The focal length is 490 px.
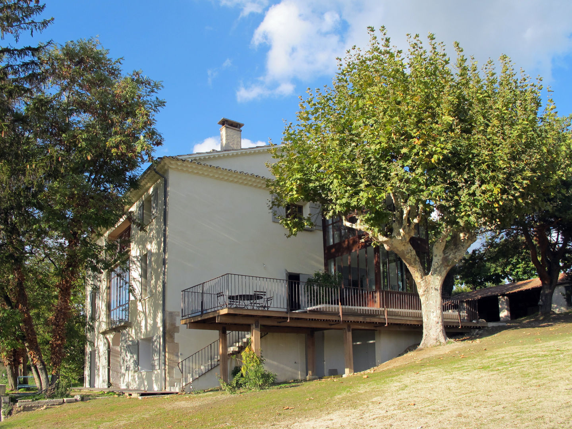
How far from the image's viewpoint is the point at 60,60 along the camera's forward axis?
1845cm

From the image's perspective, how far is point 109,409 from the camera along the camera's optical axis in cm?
1329

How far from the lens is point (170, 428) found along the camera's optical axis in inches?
369

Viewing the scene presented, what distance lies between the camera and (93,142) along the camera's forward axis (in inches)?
693

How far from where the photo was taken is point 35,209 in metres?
18.0

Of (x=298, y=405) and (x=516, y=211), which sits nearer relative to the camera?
(x=298, y=405)

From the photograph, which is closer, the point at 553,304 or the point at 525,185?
the point at 525,185

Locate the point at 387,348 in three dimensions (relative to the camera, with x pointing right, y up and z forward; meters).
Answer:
(4.04, -5.31, 19.25)

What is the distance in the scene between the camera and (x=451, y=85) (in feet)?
52.9

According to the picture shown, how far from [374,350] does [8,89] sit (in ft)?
54.7

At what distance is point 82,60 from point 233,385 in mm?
13616

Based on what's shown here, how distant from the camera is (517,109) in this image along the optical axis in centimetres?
1598

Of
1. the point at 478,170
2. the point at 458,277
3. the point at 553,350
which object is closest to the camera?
the point at 553,350

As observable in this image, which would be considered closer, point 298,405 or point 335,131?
point 298,405

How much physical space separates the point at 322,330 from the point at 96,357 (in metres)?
14.4

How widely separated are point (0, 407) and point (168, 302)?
19.7 feet

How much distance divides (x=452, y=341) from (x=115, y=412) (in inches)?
443

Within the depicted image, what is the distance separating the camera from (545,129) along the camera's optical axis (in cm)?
1677

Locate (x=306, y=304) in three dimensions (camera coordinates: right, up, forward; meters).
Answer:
(0.81, -3.55, 19.28)

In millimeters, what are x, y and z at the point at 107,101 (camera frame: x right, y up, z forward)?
(-6905, 4345, 18750)

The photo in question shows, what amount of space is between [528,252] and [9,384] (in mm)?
37950

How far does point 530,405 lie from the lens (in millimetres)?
8336

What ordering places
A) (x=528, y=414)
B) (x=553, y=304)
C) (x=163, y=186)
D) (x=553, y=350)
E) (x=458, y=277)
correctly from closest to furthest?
(x=528, y=414) < (x=553, y=350) < (x=163, y=186) < (x=553, y=304) < (x=458, y=277)
